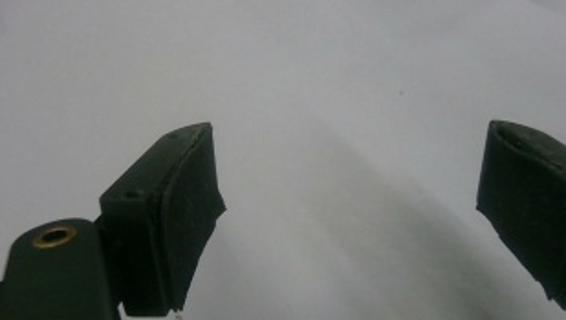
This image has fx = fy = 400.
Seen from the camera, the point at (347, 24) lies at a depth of 18 cm.
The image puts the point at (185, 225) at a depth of 8 cm.
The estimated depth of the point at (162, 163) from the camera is 8 cm.
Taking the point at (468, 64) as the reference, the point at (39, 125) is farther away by 5 cm.
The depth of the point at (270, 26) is 19 cm.
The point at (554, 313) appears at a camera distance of 10 cm.
